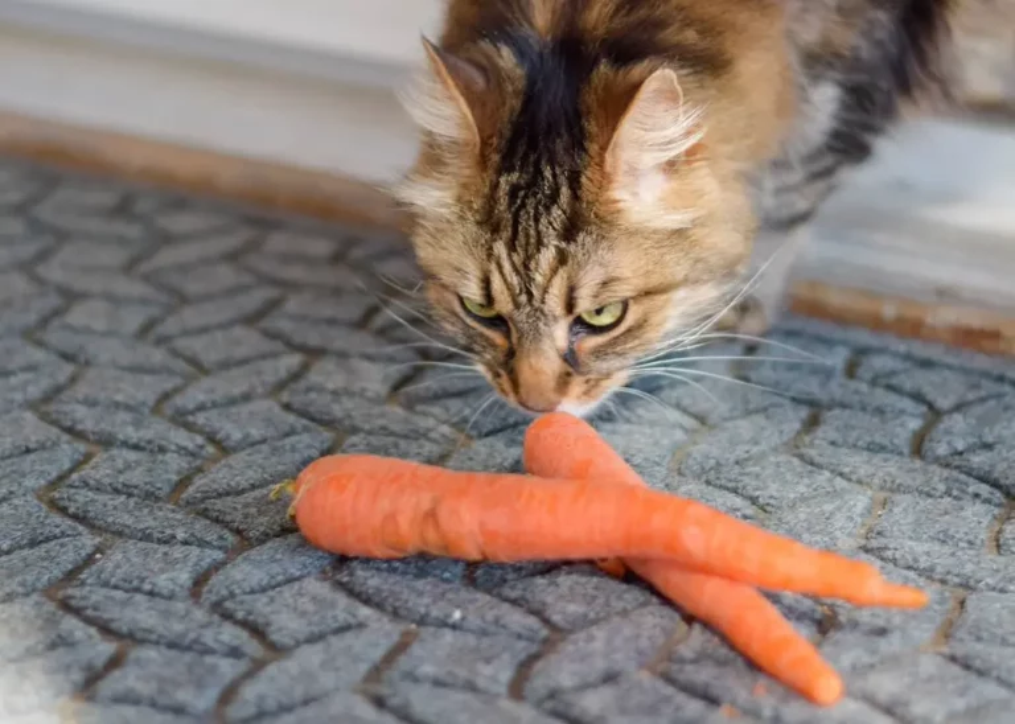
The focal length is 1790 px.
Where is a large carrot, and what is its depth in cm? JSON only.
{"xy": [551, 526], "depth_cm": 56.6}
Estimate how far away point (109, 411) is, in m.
0.69
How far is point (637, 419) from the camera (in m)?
0.69
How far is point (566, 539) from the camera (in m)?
0.56
